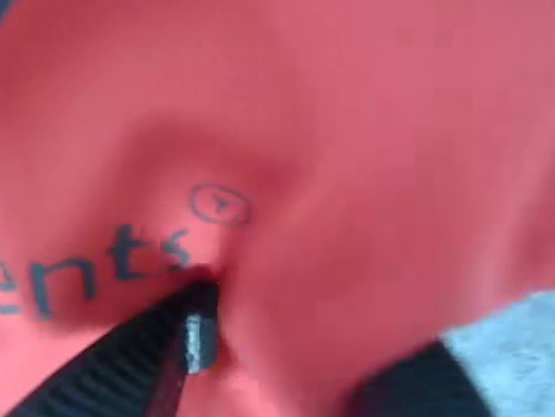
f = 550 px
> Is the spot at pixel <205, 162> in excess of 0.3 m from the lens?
No
